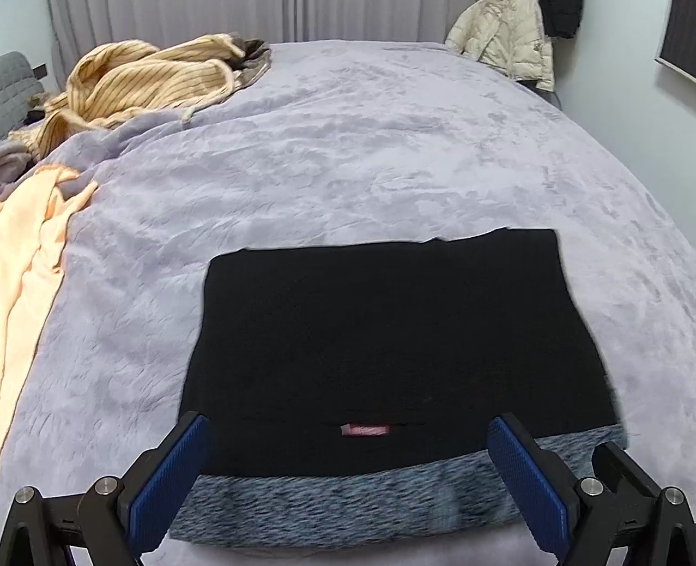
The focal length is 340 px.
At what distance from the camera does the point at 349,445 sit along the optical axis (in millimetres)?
145

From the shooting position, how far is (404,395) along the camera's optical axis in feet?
0.539

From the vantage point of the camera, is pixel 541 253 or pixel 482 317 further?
pixel 541 253

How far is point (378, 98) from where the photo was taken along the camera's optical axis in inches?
23.68

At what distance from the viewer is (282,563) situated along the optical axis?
5.49 inches

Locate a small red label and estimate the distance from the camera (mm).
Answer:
(366, 429), 151 mm

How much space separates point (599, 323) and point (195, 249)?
1.296 feet

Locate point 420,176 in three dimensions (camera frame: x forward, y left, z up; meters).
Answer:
(0.395, -0.088, 0.133)

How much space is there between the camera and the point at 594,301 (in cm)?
25.9

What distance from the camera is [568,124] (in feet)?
2.028

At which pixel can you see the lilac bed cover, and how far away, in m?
(374, 153), 0.424 m

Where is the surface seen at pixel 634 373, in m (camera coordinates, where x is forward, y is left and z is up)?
(0.208, -0.253, -0.071)

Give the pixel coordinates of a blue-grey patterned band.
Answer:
[347,502]

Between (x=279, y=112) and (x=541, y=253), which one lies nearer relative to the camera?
(x=541, y=253)

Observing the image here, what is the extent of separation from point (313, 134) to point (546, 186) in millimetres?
336

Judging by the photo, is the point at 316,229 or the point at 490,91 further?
the point at 490,91

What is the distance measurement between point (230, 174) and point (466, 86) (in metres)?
0.683

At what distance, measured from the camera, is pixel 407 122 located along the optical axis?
19.38 inches

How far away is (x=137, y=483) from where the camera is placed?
0.203 feet

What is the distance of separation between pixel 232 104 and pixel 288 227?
43.8 centimetres
